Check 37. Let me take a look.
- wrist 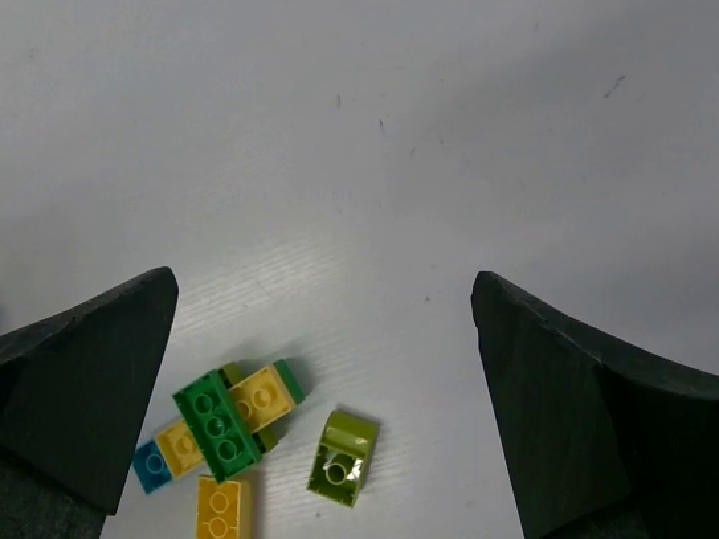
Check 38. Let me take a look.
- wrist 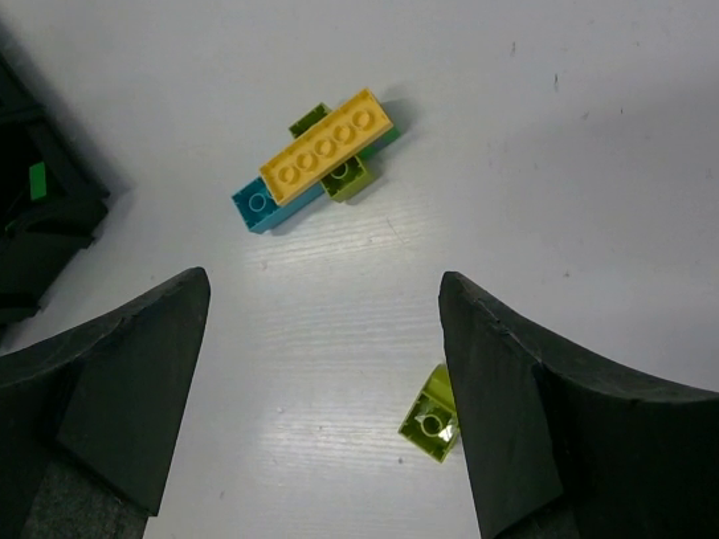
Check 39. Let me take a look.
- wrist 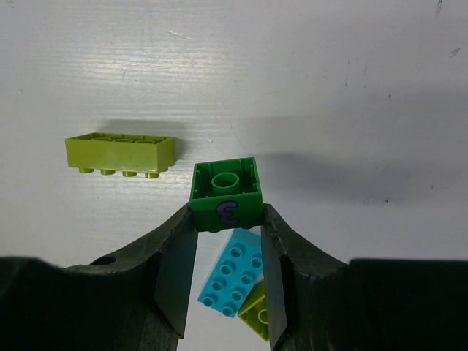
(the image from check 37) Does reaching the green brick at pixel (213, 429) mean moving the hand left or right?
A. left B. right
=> A. left
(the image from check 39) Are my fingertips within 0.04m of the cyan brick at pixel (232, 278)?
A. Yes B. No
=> B. No
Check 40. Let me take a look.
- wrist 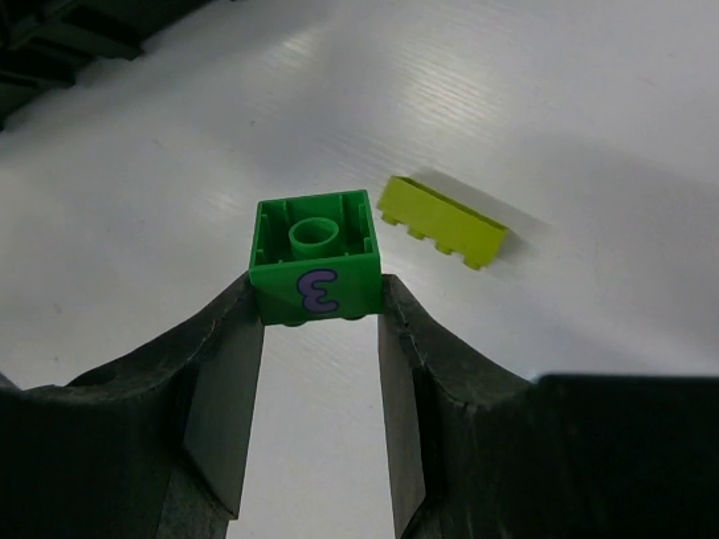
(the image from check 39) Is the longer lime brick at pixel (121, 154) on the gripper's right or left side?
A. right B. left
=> B. left
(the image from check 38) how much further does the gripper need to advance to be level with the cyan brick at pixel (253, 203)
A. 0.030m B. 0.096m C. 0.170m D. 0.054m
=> C. 0.170m
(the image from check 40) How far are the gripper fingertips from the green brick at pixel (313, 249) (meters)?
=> 0.019m
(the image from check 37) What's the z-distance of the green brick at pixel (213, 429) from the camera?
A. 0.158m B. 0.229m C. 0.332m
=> C. 0.332m
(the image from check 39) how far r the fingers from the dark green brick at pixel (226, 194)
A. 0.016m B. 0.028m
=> A. 0.016m
